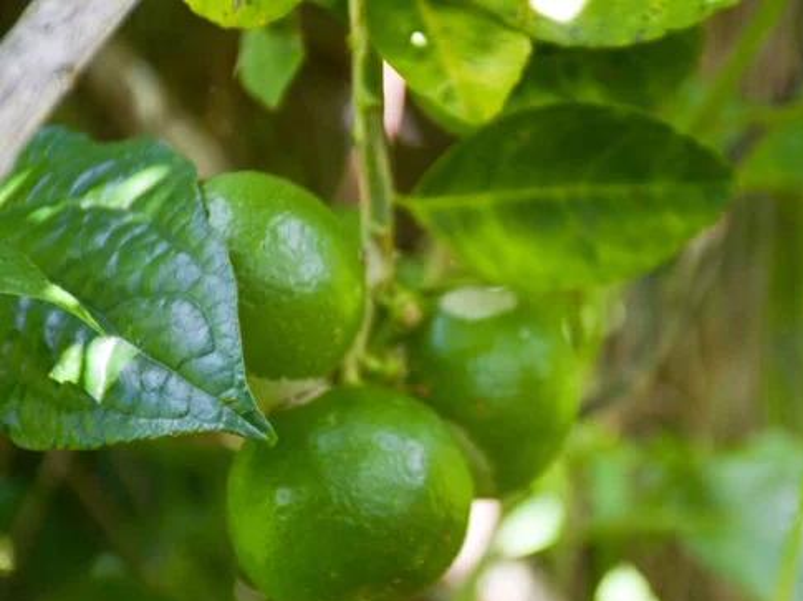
> The green leaf located at (570,196) less wide than 2 inches?
Yep
